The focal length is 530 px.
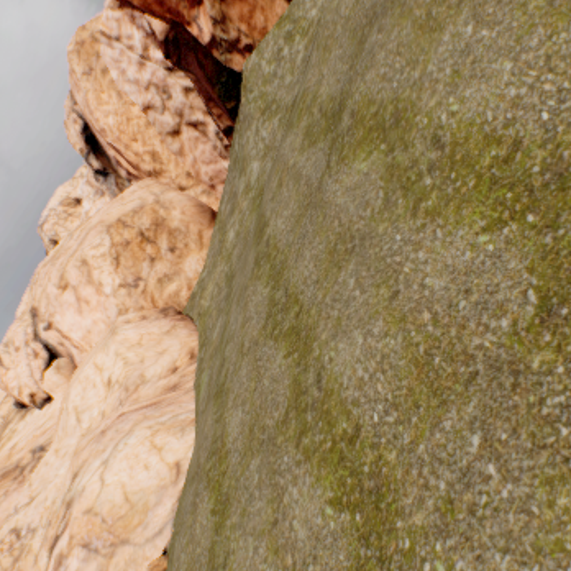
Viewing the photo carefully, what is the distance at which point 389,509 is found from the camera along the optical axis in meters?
4.47

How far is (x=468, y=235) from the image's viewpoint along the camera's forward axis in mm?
4773

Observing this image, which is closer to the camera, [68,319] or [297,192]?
[297,192]

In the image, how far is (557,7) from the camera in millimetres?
4697

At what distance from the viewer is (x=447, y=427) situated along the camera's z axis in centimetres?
416

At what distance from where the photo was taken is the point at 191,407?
56.9 feet

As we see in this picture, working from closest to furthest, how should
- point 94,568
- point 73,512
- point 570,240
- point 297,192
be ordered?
point 570,240, point 297,192, point 94,568, point 73,512

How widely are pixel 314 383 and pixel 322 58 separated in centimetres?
875

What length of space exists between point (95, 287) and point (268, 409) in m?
26.9

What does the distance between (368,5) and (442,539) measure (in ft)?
30.4

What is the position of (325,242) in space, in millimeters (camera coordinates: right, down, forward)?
(612, -643, 7912)

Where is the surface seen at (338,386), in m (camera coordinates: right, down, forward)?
(0.61, 1.15, 5.89)

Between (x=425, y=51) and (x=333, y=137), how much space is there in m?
2.93

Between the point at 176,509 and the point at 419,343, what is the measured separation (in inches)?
411

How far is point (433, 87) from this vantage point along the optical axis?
244 inches

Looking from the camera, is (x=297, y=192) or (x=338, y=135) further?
(x=297, y=192)

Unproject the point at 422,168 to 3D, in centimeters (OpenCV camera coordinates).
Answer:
(153, -130, 587)

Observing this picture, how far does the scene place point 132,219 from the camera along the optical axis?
3256 centimetres

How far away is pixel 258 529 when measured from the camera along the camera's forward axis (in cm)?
656

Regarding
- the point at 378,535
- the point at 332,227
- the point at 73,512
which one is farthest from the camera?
the point at 73,512

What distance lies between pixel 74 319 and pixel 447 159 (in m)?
33.1

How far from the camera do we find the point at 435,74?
6233 mm

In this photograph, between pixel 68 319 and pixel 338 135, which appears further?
pixel 68 319
